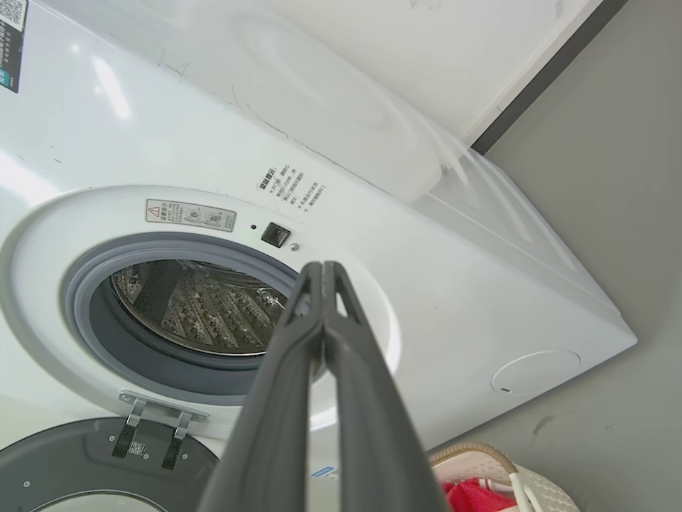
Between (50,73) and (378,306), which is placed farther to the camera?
(378,306)

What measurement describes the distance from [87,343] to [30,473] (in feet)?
0.66

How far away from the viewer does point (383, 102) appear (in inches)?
22.98

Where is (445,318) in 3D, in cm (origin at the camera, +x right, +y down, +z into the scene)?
(11.4, 6.9, 39.5)

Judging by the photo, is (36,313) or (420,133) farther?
(420,133)

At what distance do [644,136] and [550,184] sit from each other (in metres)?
0.16

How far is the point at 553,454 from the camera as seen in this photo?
500 millimetres

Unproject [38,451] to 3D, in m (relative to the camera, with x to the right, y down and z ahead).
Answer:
(-0.419, 0.272, 0.444)

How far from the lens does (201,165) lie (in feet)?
0.86

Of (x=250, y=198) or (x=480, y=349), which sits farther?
(x=480, y=349)

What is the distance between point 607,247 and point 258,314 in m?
0.69

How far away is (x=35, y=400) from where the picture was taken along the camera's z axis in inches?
19.83

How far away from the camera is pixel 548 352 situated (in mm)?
449

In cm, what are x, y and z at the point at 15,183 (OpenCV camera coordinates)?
(-27.2, -6.1, 26.8)

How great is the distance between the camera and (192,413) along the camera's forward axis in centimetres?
56.3

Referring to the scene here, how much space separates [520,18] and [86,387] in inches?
40.82

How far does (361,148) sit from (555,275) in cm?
28.3

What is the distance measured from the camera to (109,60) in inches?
8.41

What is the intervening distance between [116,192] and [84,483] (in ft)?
1.46

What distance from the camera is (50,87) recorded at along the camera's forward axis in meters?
0.22

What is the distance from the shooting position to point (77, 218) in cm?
31.0

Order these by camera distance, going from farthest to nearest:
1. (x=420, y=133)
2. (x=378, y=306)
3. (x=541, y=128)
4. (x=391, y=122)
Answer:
(x=541, y=128), (x=420, y=133), (x=391, y=122), (x=378, y=306)

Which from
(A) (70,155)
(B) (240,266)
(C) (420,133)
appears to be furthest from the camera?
(C) (420,133)
